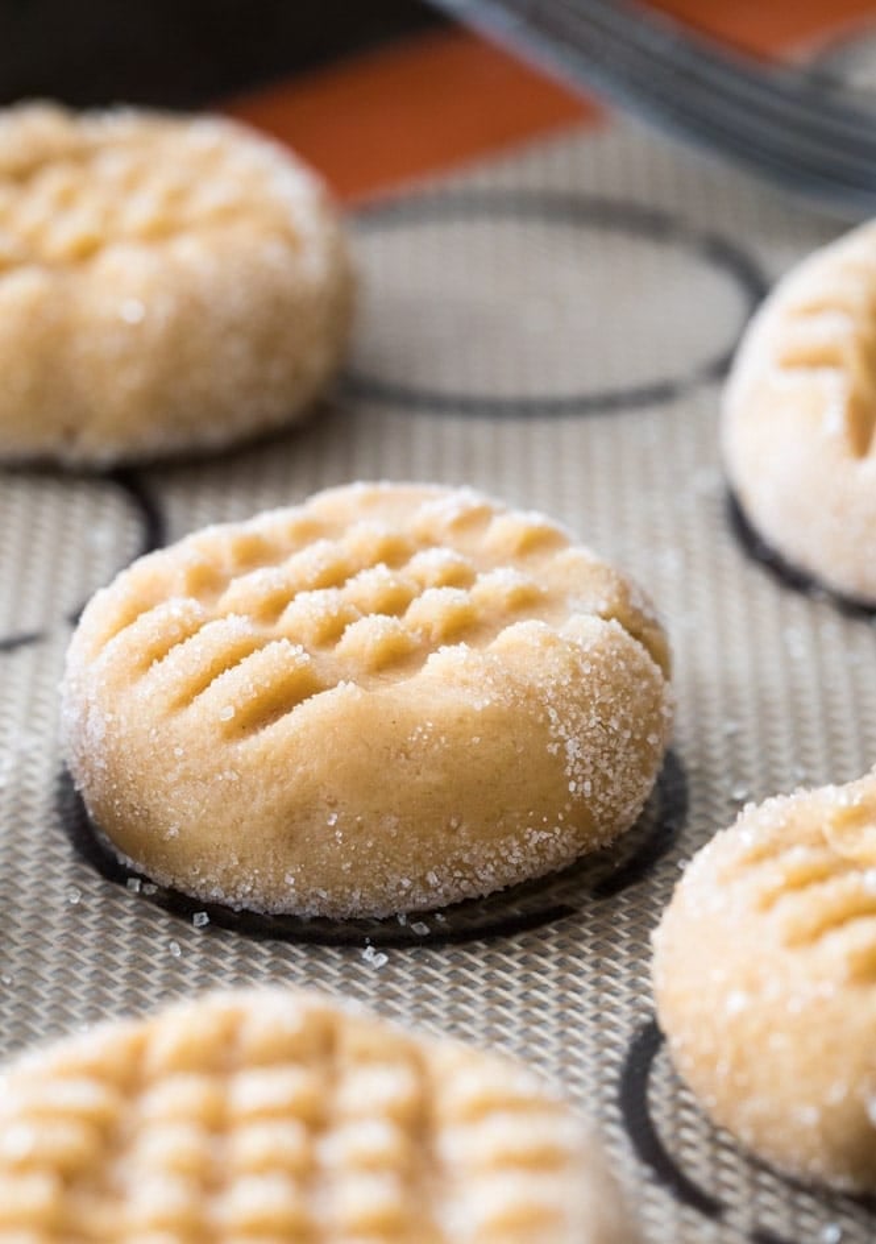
> What would the cookie dough ball at (364, 705) measure tip to tip? Report lengths in inches.
1.7 inches
> Give the depth of the cookie dough ball at (364, 705) relative to the camera. Report lengths in inches.
8.3 inches
